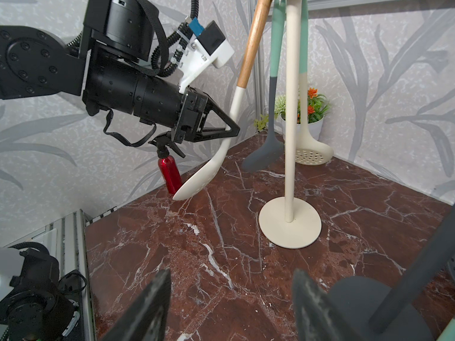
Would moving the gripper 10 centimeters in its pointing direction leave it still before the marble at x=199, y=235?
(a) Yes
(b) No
(a) Yes

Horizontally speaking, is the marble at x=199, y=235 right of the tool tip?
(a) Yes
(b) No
(b) No

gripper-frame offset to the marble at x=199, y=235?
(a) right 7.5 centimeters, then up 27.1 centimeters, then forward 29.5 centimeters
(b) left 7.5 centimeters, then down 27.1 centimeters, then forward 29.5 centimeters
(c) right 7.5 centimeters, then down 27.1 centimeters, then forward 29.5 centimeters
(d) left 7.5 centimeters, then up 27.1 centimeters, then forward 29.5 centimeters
(b) left 7.5 centimeters, then down 27.1 centimeters, then forward 29.5 centimeters

